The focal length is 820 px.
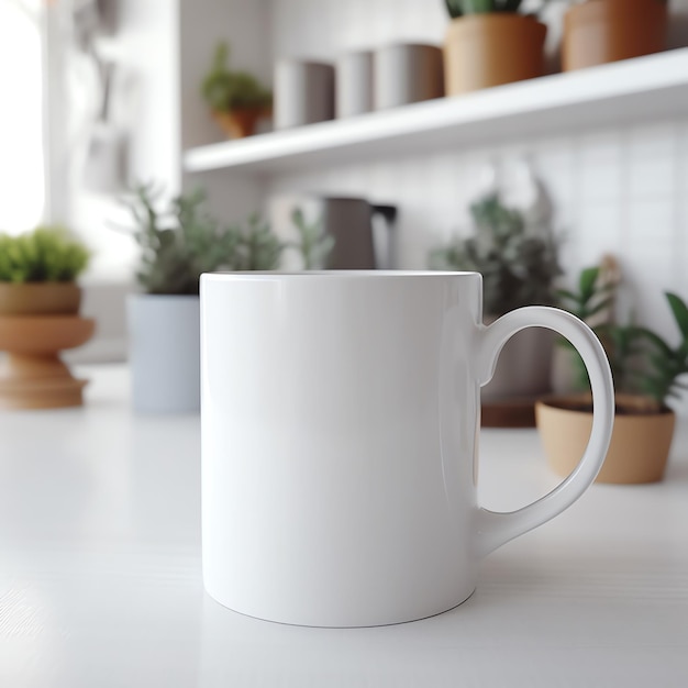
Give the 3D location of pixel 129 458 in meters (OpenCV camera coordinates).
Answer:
(-0.17, 0.09, 0.67)

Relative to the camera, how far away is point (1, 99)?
1956 mm

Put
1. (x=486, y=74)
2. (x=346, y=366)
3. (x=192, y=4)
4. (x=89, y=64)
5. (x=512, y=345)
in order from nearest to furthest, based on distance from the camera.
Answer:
(x=346, y=366)
(x=512, y=345)
(x=486, y=74)
(x=192, y=4)
(x=89, y=64)

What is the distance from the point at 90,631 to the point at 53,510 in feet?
0.66

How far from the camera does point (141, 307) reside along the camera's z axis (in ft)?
2.88

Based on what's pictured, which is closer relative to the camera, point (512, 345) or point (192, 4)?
point (512, 345)

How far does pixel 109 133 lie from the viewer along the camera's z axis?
1755mm

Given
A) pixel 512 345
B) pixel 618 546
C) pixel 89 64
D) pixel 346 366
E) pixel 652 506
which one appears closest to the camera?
pixel 346 366

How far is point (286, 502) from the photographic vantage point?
0.33 metres

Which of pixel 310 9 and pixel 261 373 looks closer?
pixel 261 373

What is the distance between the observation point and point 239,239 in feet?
2.94

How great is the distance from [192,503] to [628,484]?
304 millimetres

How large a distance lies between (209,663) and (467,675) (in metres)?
0.09

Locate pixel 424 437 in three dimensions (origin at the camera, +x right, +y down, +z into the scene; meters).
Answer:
(0.03, 0.04, 0.33)

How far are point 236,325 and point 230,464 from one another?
58 mm

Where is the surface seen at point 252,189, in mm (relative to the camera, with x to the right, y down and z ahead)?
(-179, -302, 1611)

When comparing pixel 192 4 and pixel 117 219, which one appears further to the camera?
pixel 117 219

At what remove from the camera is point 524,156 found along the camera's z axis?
1.17m

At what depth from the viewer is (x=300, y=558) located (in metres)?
0.32

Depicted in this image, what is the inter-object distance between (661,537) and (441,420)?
0.66ft

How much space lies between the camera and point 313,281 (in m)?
0.32

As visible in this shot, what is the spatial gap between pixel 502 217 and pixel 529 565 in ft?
2.03

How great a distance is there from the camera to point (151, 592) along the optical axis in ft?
1.22
